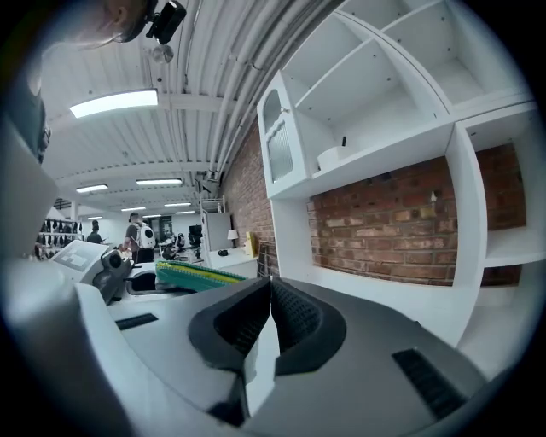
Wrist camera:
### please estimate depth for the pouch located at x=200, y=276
0.114m.

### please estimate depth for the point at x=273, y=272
1.348m.

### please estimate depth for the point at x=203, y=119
1.672m.

